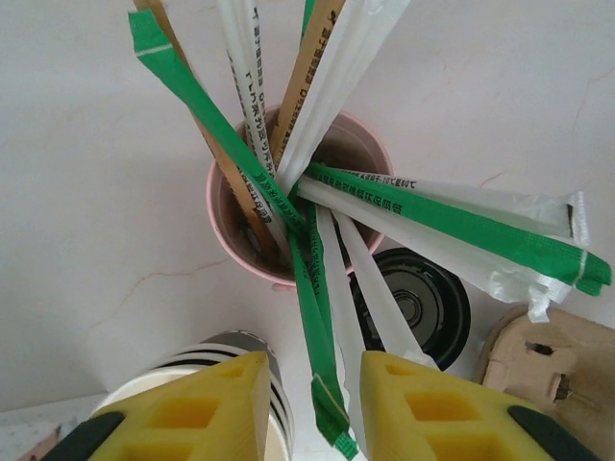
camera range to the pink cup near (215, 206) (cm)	19.1
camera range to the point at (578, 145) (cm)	31.3
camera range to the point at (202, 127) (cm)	16.0
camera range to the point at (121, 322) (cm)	29.2
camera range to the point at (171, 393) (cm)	7.1
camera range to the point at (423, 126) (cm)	31.0
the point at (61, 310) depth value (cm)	29.1
